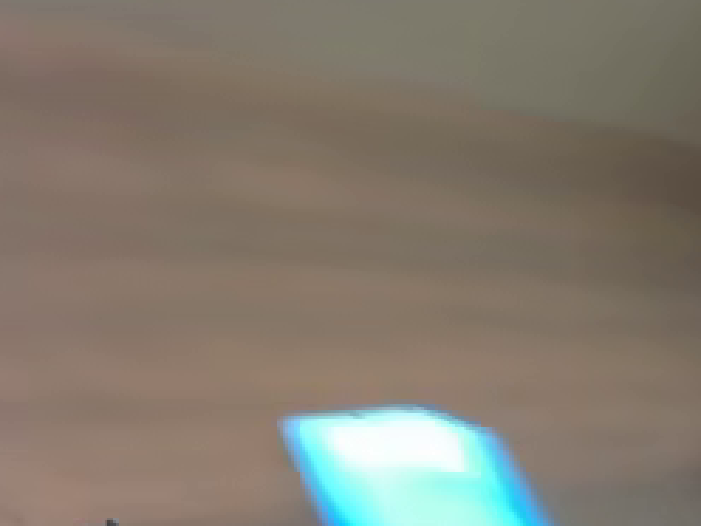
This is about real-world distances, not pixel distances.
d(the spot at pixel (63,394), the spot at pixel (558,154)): 0.46 m
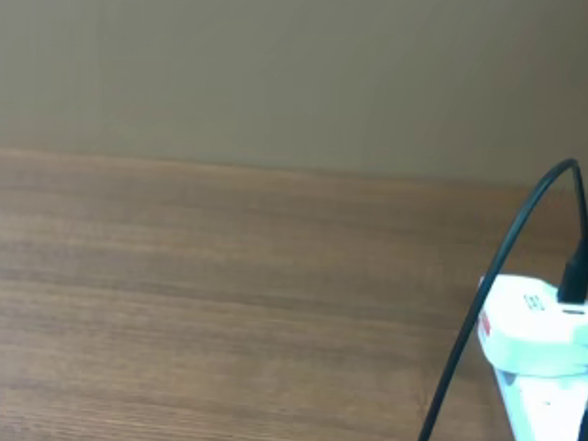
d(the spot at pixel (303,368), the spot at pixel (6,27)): 0.45 m
